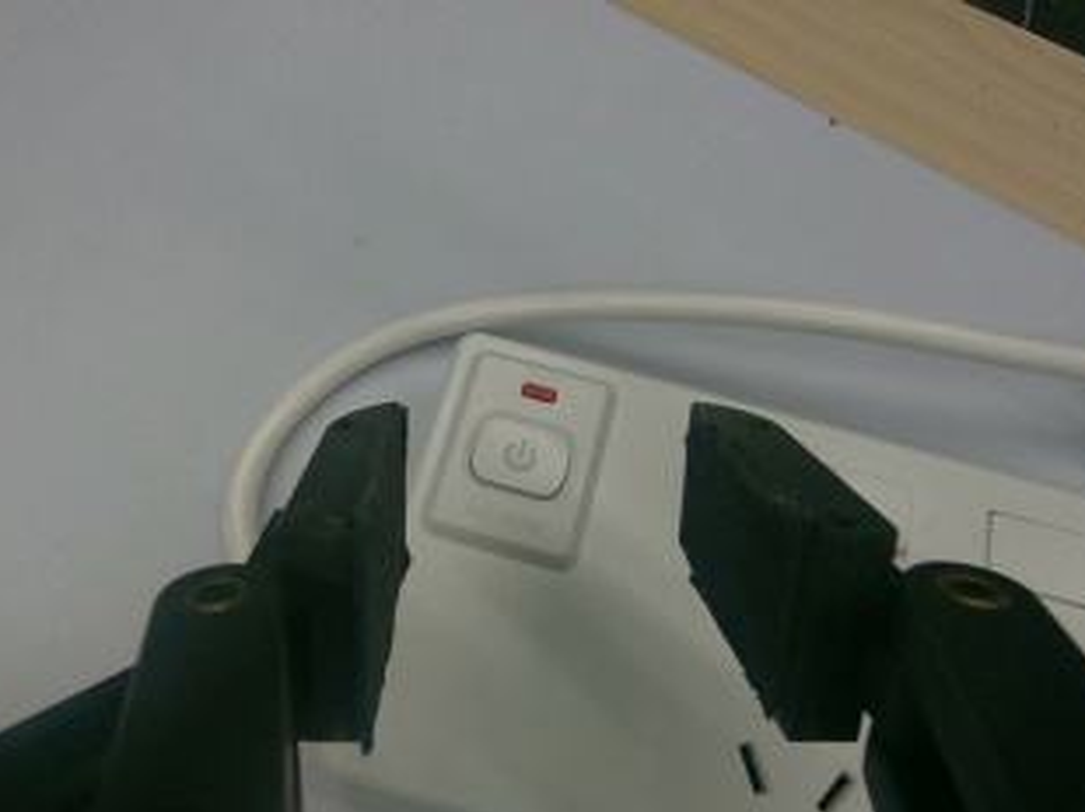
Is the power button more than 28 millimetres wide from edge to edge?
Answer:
No
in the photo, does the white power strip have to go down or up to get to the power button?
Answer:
Up
